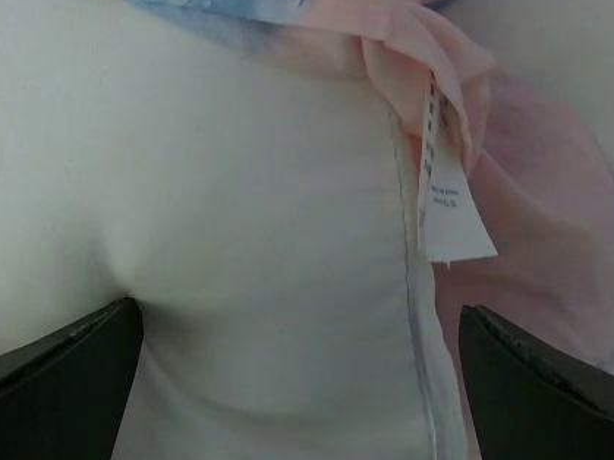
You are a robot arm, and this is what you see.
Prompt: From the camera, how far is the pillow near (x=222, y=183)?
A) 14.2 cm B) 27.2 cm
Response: A

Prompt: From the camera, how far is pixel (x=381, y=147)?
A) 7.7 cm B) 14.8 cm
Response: B

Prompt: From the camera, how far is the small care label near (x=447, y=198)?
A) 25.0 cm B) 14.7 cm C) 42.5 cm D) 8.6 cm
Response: B

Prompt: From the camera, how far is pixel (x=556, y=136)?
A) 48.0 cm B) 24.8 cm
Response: B

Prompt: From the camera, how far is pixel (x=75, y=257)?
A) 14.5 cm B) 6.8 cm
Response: A

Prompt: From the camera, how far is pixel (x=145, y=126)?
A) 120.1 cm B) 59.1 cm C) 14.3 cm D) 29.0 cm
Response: C

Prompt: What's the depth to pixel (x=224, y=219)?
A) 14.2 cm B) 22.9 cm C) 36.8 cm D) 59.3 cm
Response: A

